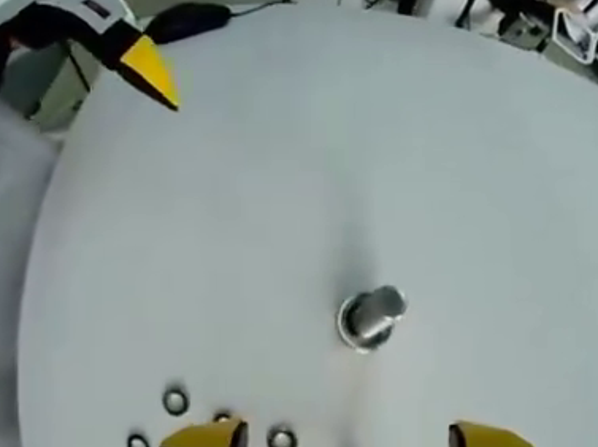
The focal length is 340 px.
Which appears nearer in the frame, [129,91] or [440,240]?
[440,240]

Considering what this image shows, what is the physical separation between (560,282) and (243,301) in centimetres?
28.1

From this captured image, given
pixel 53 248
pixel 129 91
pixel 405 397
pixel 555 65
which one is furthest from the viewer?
pixel 555 65

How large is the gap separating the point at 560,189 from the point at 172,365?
1.357ft

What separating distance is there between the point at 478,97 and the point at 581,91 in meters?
0.323

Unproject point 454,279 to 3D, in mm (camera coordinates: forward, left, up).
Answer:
(236, -119, -41)

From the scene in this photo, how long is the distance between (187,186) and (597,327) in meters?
0.402

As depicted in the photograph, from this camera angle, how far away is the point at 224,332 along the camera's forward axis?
211mm

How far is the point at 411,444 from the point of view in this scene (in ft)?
0.588

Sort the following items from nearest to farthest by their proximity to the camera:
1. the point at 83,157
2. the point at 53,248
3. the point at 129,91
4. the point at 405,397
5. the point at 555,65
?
the point at 405,397
the point at 53,248
the point at 83,157
the point at 129,91
the point at 555,65

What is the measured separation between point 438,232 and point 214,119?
22.1 cm

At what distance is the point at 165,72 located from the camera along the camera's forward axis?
0.551 feet

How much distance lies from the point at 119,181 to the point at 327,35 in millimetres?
295

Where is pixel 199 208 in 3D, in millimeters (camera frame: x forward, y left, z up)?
(254, 77, 13)

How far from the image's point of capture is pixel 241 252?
239mm

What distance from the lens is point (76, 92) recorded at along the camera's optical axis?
32.9cm

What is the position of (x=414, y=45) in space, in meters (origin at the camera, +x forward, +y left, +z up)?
(0.389, -0.145, 0.246)

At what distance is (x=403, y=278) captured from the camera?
0.235 meters

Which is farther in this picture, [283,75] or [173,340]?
[283,75]

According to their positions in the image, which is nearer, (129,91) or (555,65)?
(129,91)

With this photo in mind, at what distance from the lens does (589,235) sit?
0.888 ft

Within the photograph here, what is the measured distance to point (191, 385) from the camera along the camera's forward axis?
0.635ft

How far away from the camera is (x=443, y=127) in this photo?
313mm
